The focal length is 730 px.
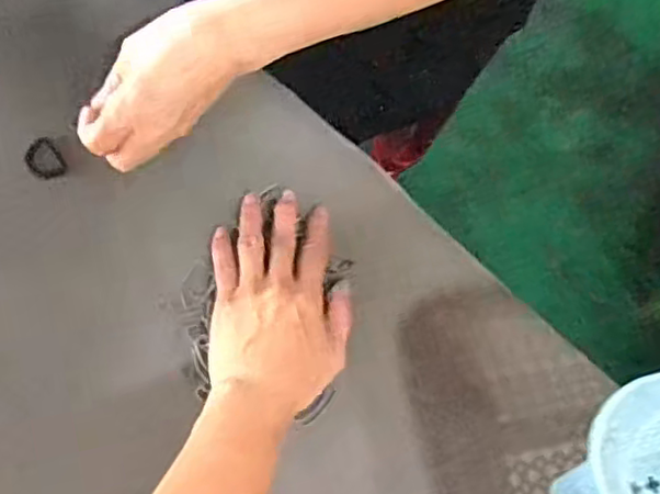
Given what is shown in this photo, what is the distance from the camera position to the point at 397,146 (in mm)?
1032

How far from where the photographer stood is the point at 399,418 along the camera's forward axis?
484 mm

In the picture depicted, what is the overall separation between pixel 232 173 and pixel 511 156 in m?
0.812

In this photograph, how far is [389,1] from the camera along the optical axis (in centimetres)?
50.7

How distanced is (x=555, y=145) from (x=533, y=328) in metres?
0.775

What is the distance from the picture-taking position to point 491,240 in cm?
131.0

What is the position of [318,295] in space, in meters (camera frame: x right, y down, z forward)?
(-0.008, 0.032, 0.472)

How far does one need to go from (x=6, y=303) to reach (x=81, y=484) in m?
0.132

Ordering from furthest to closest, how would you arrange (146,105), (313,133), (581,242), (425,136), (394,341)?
1. (581,242)
2. (425,136)
3. (313,133)
4. (394,341)
5. (146,105)

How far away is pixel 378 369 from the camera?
49.2cm

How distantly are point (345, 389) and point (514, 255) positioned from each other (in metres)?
0.874

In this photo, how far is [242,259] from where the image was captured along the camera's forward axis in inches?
18.76

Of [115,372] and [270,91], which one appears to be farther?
[270,91]

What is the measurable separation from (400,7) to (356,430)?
0.290 m

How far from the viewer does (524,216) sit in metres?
1.273

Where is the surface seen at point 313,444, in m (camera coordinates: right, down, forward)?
(-0.011, 0.132, 0.480)

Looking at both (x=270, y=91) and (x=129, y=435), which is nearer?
(x=129, y=435)

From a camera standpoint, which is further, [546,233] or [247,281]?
[546,233]

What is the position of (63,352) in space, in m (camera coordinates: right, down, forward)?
(-0.183, 0.073, 0.489)

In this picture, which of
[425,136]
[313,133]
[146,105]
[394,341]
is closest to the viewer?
[146,105]

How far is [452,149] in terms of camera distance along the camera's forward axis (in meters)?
1.307

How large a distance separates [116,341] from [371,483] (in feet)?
0.658

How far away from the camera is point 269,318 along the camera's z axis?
0.450m
